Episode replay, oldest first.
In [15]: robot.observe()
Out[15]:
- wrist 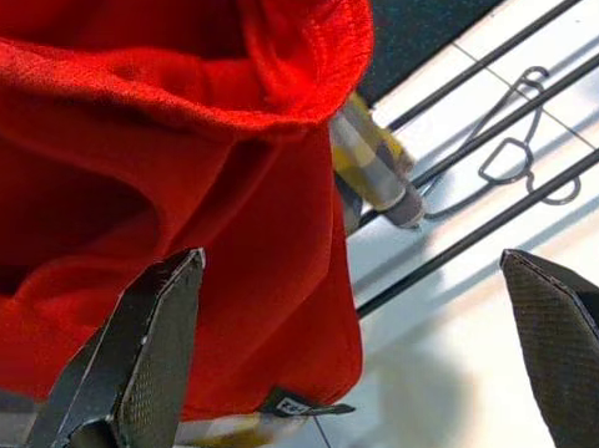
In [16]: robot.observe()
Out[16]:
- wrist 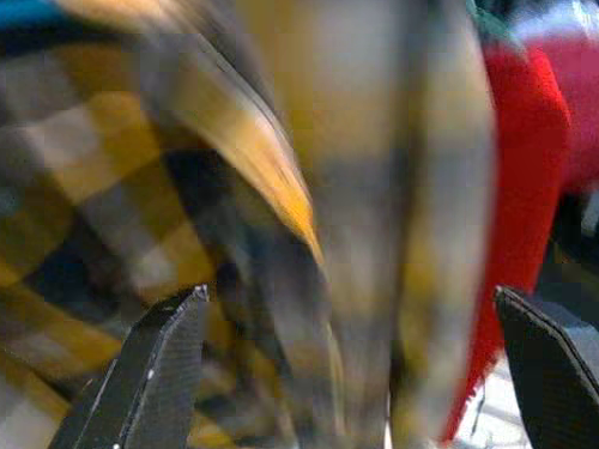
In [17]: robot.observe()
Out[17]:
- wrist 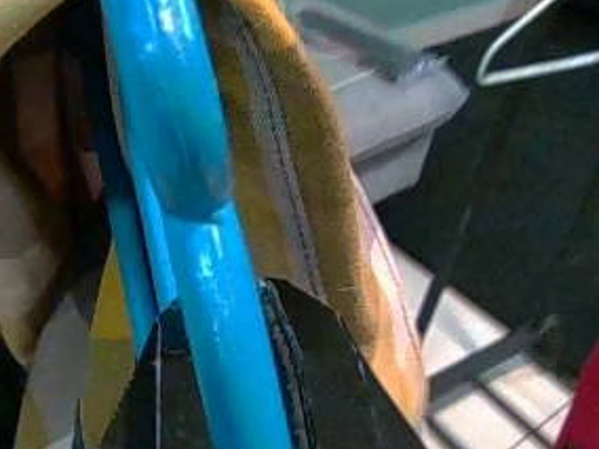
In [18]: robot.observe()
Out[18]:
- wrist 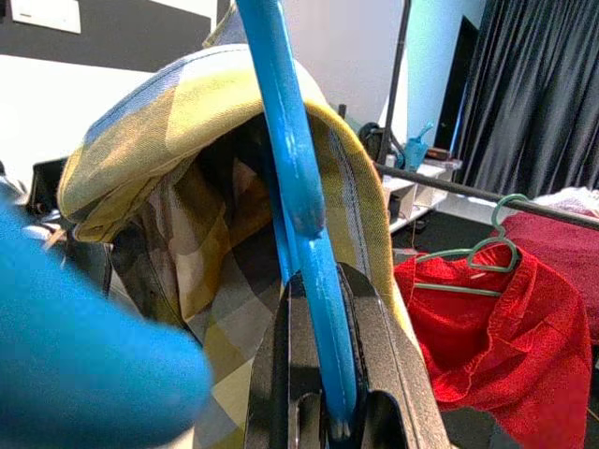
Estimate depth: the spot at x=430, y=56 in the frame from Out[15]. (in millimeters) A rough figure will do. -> 922
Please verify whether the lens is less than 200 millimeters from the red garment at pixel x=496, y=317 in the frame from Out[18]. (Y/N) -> N
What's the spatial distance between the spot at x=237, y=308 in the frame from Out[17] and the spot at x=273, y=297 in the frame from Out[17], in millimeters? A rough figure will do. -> 25
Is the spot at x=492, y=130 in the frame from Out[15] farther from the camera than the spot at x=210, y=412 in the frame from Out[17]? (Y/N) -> Y
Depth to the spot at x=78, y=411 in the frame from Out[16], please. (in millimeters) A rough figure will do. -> 73
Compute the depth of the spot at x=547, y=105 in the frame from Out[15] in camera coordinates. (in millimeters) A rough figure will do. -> 776
